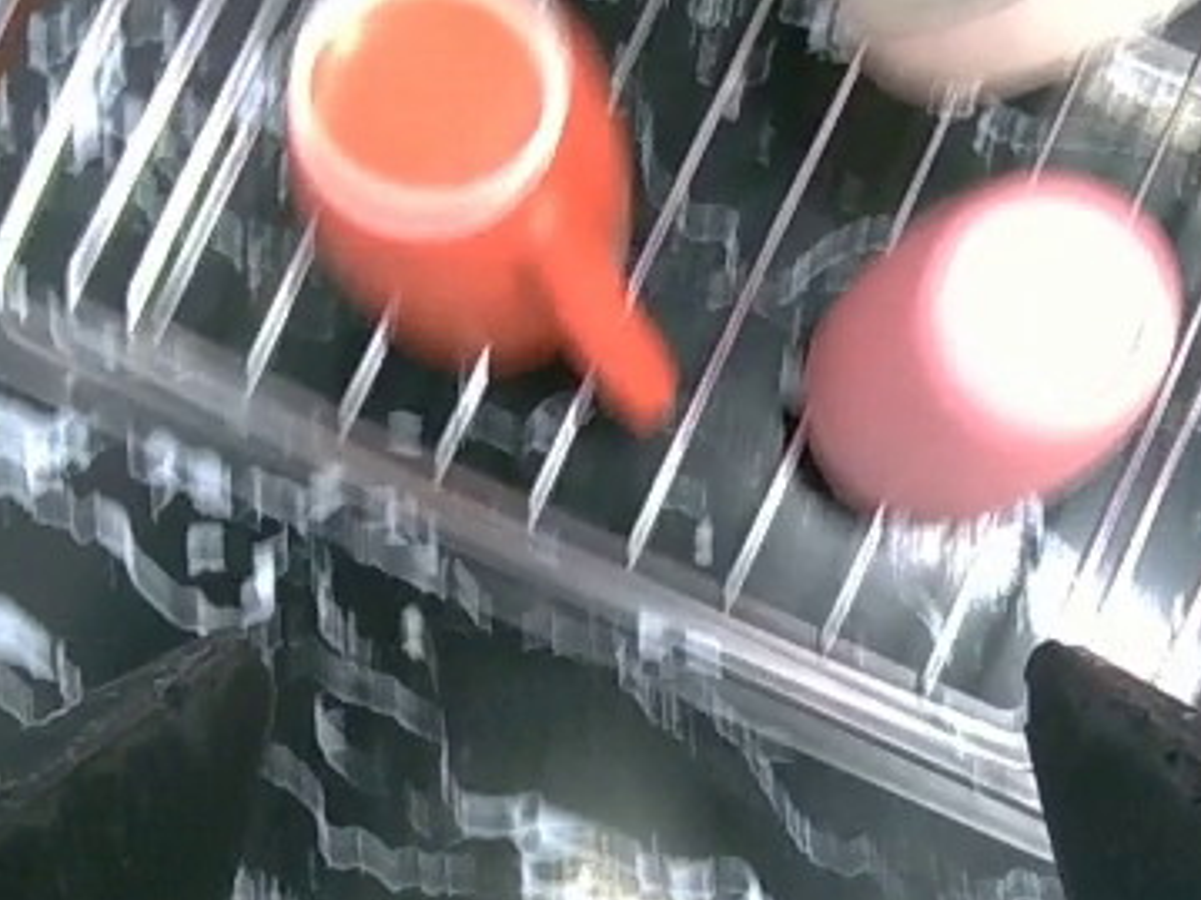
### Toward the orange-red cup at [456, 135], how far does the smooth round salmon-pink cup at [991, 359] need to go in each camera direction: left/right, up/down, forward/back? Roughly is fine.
left: 11 centimeters, up: 5 centimeters, forward: 1 centimeter

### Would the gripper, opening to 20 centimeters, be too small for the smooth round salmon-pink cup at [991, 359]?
no

